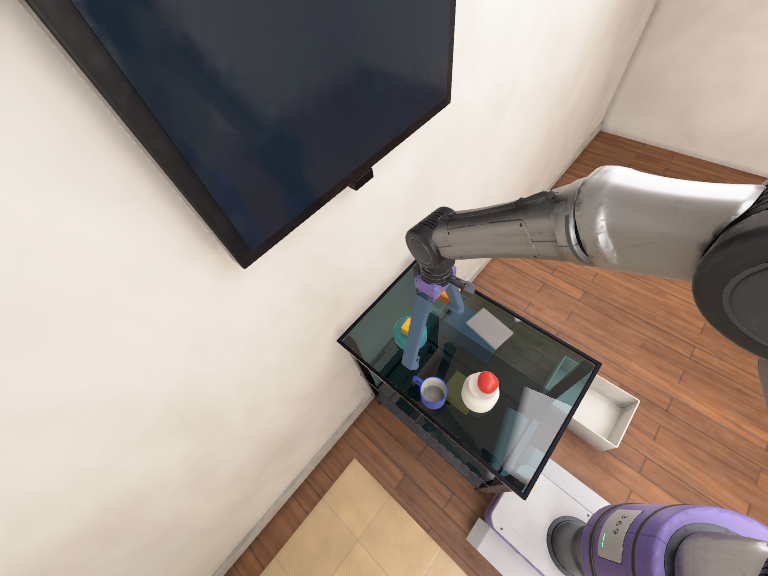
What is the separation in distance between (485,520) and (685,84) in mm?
3163

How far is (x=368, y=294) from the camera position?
1186mm

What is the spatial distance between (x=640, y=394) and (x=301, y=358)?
1765 millimetres

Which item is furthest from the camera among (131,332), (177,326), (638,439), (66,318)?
(638,439)

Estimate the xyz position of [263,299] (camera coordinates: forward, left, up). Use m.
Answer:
(0.785, 0.294, -0.028)

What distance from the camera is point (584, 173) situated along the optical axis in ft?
8.588

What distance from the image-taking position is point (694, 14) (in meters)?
2.077

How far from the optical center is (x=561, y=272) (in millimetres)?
2143

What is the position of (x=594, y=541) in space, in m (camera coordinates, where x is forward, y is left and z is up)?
(0.806, -0.527, -0.634)

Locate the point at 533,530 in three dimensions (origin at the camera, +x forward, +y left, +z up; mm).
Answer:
(1258, -584, -947)

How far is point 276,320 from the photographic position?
86.3 cm

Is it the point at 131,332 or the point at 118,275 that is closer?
the point at 118,275

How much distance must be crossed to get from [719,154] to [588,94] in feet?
4.377

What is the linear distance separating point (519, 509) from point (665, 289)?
1.638 metres

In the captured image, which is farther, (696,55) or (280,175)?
(696,55)

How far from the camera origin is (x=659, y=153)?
8.664ft

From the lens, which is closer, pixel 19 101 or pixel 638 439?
pixel 19 101

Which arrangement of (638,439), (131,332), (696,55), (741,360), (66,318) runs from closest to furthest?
(66,318) < (131,332) < (638,439) < (741,360) < (696,55)

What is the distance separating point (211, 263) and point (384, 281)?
693 millimetres

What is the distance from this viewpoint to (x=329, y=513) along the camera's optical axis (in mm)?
1560

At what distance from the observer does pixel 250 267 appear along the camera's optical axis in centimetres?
70.4

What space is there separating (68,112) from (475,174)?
1.271 meters

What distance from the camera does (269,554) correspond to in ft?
4.944
